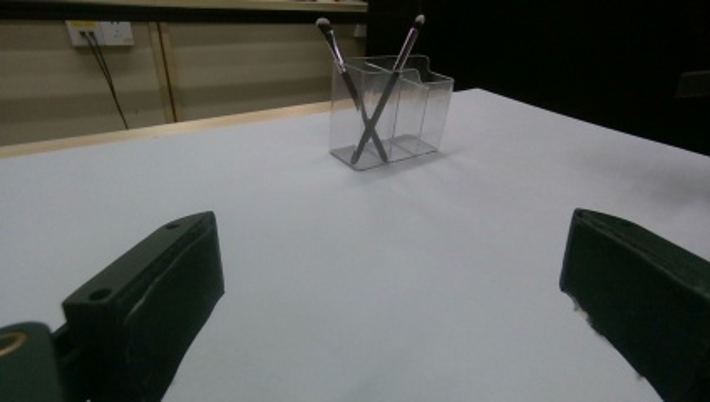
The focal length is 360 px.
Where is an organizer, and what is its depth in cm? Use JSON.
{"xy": [402, 96], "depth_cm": 35.8}
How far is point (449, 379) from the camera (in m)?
0.184
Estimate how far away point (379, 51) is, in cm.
148.7
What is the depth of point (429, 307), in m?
0.225
